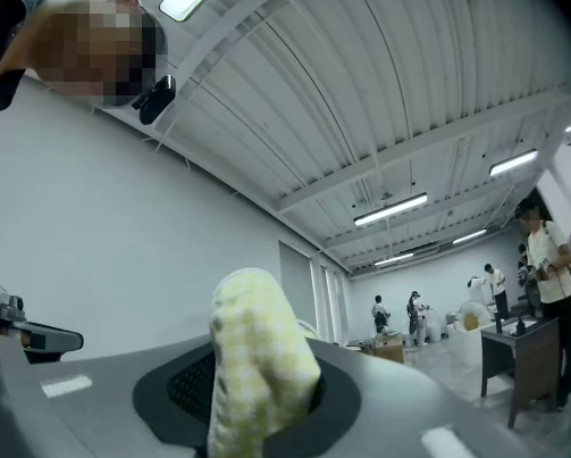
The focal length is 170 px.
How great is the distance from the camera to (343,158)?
2.07 metres

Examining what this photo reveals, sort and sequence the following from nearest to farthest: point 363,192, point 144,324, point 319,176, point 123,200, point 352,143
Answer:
point 144,324 → point 123,200 → point 352,143 → point 319,176 → point 363,192

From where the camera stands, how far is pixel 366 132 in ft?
5.79

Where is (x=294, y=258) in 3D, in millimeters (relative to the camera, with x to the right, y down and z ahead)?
(176, 544, 3186)

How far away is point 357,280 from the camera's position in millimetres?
4672

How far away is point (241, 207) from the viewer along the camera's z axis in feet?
7.20

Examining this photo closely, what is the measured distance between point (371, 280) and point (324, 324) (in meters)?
2.14

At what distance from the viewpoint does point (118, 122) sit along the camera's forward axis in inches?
42.00

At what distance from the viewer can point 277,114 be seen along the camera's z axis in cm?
152.6

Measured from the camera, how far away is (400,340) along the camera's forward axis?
2912 millimetres

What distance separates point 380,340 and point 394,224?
2428 millimetres

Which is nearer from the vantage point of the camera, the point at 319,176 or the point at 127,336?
the point at 127,336

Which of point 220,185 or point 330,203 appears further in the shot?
point 330,203

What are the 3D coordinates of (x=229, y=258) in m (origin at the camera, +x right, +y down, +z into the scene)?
(-0.570, 0.300, 1.689)

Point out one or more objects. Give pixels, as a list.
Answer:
- cloth [253, 377]

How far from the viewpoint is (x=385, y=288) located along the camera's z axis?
4.27 metres

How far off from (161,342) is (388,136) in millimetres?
2893

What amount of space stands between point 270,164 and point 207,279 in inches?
58.59
